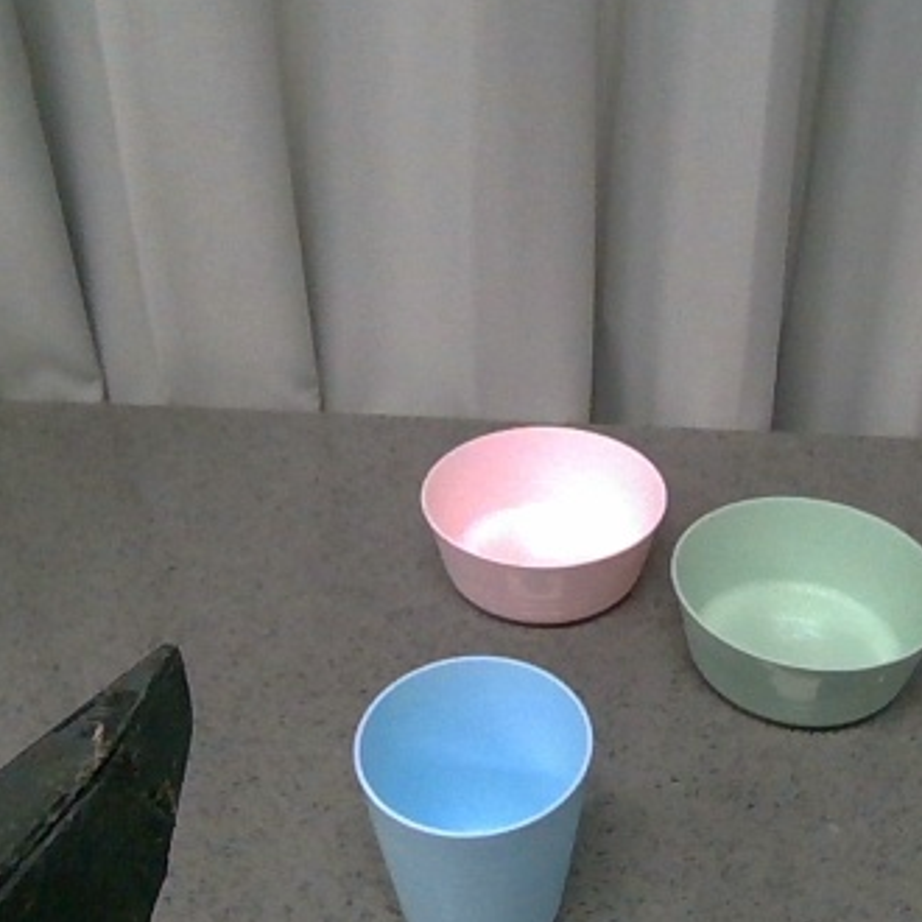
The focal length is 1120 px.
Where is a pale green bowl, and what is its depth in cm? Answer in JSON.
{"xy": [814, 607], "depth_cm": 53.7}
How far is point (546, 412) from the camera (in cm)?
69.9
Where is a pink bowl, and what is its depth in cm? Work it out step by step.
Location: (540, 512)
Edge pixels: (431, 525), (655, 525)
Apparent span = 655 - 431 = 224 px
Physical span ≈ 11.3 cm
Distance = focal length * physical span / apparent span = 1120 * 11.3 / 224 = 56.5 cm
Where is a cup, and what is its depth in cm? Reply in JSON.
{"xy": [470, 750], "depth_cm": 41.0}
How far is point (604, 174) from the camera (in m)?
0.632
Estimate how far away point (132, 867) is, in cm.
8.7
